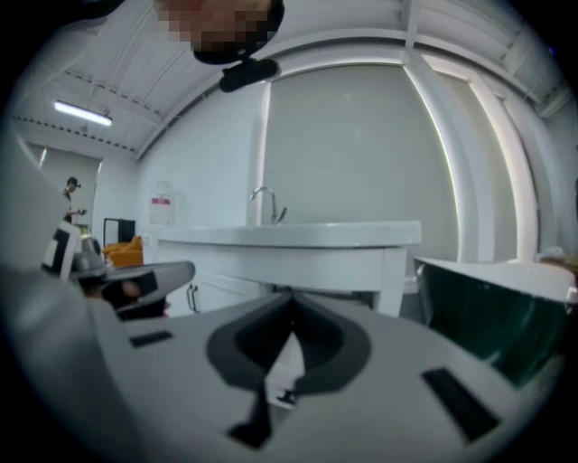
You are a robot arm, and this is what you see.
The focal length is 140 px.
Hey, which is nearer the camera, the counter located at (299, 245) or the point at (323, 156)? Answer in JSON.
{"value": "counter located at (299, 245)"}
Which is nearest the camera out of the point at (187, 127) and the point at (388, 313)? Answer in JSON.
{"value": "point at (388, 313)"}
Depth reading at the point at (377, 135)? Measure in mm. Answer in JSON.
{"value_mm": 795}
